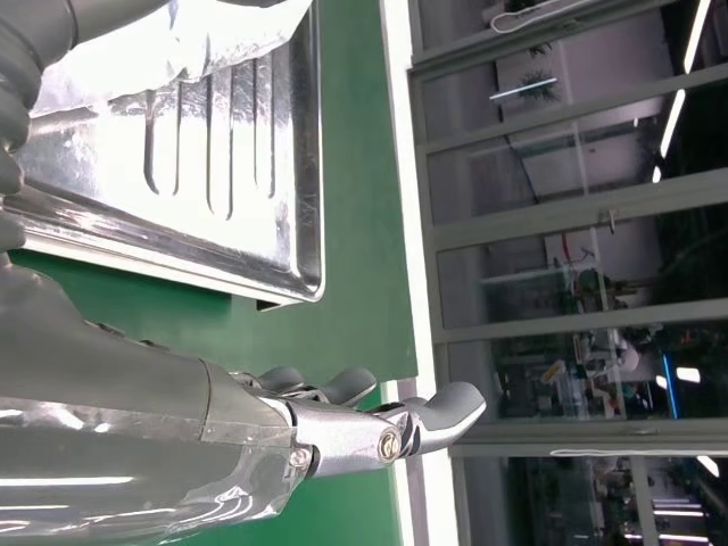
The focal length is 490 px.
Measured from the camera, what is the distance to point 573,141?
291.6cm

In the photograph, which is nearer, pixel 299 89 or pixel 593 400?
pixel 299 89

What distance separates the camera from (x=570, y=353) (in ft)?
9.099

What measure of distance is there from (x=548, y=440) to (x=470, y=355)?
634 millimetres

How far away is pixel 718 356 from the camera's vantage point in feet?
8.147

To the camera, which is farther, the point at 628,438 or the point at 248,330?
the point at 628,438

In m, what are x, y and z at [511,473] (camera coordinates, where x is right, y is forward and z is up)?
(0.836, 2.787, -1.141)

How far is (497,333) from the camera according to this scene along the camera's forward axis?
288.9cm

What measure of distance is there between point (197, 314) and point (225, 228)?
0.365 feet

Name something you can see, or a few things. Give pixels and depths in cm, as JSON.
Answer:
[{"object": "tray", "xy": [213, 149], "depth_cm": 30.8}]

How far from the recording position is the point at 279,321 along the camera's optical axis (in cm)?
48.8

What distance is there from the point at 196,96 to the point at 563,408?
9.409 ft

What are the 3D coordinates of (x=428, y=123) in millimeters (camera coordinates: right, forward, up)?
(422, 3261, 985)

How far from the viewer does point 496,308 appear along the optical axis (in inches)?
116.44

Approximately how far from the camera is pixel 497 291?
2.972 meters

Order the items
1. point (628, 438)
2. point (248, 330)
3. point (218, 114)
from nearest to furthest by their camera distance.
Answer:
point (218, 114) < point (248, 330) < point (628, 438)

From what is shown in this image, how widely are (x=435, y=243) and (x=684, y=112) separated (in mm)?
1514

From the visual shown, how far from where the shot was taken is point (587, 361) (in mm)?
2732
